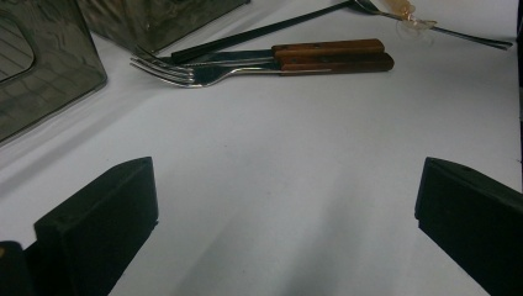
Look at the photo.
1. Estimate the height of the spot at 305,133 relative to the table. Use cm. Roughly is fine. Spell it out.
zero centimetres
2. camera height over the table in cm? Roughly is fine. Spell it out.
thirteen centimetres
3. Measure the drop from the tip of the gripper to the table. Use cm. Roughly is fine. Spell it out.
four centimetres
